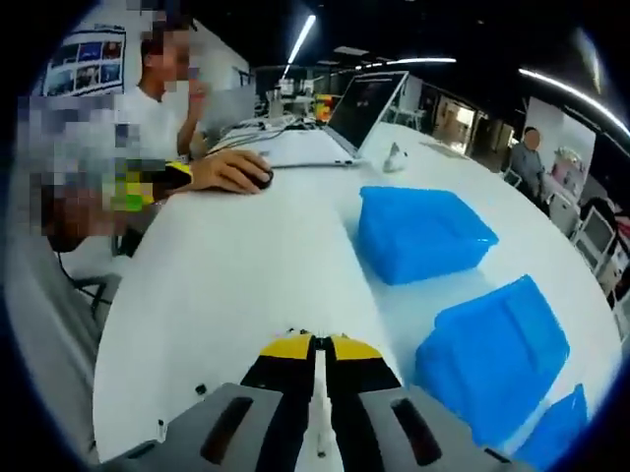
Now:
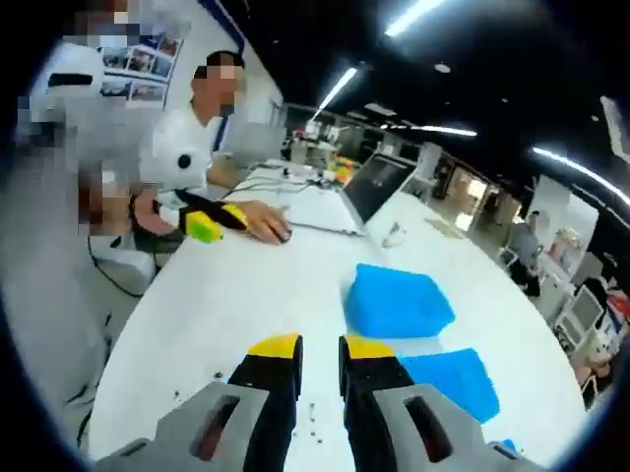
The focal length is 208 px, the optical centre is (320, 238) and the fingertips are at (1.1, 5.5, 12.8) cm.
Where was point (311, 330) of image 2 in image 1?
[318, 285]
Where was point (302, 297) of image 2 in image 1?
[298, 244]
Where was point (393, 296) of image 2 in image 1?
[414, 219]
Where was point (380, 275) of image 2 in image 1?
[392, 197]
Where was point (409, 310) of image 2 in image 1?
[440, 234]
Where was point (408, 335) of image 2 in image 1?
[442, 271]
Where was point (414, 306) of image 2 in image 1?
[442, 230]
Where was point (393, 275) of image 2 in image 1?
[407, 195]
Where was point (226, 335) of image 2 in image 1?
[223, 310]
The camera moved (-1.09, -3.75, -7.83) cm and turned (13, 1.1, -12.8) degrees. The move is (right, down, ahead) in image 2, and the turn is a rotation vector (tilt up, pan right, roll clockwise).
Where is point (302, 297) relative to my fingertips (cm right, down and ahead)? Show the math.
In image 1: (298, 244)
Lens distortion: small
Corrected for the turn = (298, 244) rotated by (-13, -1.1, 12.8) degrees = (287, 286)
Shift in x = 287 − 302 = -15 px
Pixels from centre = 287 − 320 = -33 px
Depth = (focal length × move right − pixels from centre × move ahead) ÷ shift = (208 × (-1.09) − (-33) × (-7.83)) ÷ (-15) = (-226.72 − 258.39) ÷ (-15) = -485.11 ÷ (-15) = 32.3 cm
Right of the camera ≈ -2.8 cm
Down from the camera ≈ 9.5 cm
From the fingertips = (right, down, depth) − fingertips = (-2.8, 9.5, 32.3) − (1.1, 5.5, 12.8) = (-3.9, 4.0, 19.5) cm
Between the fingers? no
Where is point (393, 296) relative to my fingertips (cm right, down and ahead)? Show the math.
In image 1: (414, 219)
Lens distortion: small
Corrected for the turn = (414, 219) rotated by (-13, -1.1, 12.8) degrees = (407, 287)
Shift in x = 407 − 393 = 14 px
Pixels from centre = 407 − 320 = 87 px
Depth = (focal length × move right − pixels from centre × move ahead) ÷ shift = (208 × (-1.09) − 87 × (-7.83)) ÷ 14 = (-226.72 − (-681.21)) ÷ 14 = 454.49 ÷ 14 = 32.5 cm
Right of the camera ≈ 12.3 cm
Down from the camera ≈ 9.8 cm
From the fingertips = (right, down, depth) − fingertips = (12.3, 9.8, 32.5) − (1.1, 5.5, 12.8) = (11.2, 4.3, 19.7) cm
Between the fingers? no
